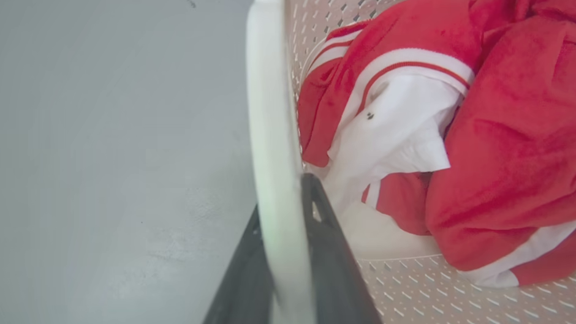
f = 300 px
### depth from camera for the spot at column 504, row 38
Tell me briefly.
185 millimetres.

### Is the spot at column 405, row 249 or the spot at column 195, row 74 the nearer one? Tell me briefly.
That would be the spot at column 405, row 249.

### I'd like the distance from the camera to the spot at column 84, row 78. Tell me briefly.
The depth is 284 millimetres.

